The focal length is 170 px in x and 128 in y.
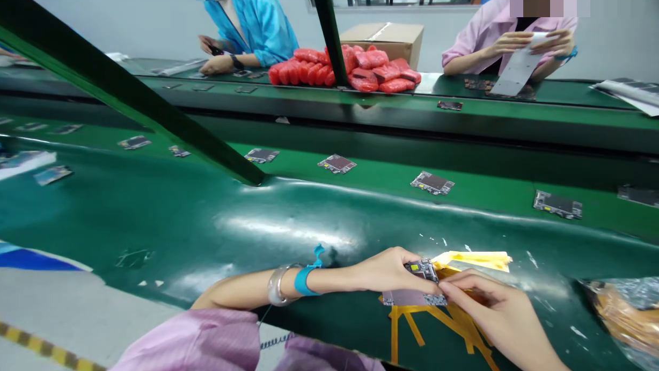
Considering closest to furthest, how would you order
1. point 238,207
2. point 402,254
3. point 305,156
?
point 402,254 < point 238,207 < point 305,156

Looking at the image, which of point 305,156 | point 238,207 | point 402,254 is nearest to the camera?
point 402,254

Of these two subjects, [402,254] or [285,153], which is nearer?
[402,254]

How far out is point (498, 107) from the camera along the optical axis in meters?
0.481

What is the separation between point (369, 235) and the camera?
0.337 meters

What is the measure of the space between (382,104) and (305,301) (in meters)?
0.813

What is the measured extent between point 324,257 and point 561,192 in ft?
1.920

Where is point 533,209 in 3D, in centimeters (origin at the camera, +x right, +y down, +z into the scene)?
(44.2, 7.2, 26.0)

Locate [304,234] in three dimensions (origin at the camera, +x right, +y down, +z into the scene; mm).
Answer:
(-48, 138, 386)

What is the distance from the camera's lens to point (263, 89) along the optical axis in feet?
3.031

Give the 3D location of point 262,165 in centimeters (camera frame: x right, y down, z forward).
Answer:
(-18.0, -7.5, 55.6)

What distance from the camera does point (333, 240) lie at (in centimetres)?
35.7

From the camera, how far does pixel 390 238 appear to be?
32.1 centimetres

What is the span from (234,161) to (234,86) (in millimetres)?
846

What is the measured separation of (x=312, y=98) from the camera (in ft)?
2.597

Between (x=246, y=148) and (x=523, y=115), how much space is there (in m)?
0.961

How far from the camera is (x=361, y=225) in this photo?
1.165 ft

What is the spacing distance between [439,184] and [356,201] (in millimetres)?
216

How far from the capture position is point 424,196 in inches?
13.77

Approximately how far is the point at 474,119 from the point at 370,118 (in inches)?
14.39

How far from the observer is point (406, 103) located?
0.613m

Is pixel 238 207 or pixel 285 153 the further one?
pixel 285 153
